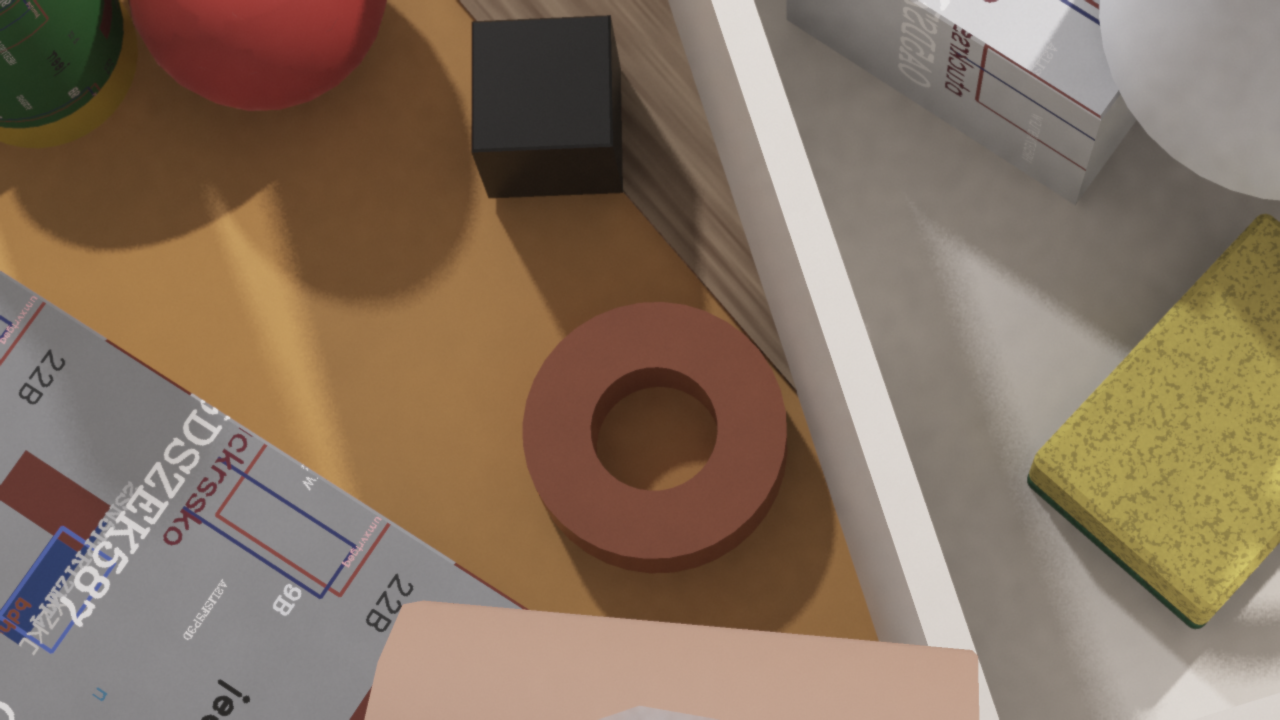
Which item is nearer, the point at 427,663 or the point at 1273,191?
the point at 427,663

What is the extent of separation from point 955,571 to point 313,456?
0.168 meters

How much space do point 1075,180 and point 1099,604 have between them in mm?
108

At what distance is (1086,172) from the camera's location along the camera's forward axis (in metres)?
0.625

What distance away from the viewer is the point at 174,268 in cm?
66.2

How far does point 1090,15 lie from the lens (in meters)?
0.595

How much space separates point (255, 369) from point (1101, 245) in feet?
0.734

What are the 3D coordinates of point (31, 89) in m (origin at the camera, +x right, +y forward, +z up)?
(-0.157, 0.638, 0.070)

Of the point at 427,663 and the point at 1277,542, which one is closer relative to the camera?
the point at 427,663

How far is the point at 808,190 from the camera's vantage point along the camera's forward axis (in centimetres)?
52.9

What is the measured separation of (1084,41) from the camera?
23.37 inches

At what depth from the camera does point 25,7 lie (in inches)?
23.80

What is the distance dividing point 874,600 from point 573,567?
81 millimetres

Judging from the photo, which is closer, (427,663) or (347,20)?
(427,663)

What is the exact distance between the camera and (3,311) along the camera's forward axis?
0.600 meters

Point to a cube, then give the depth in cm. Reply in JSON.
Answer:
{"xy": [546, 106], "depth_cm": 62.6}

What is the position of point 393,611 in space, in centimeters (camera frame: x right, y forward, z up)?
(-5.7, 57.3, -5.8)

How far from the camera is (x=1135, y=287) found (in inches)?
25.19
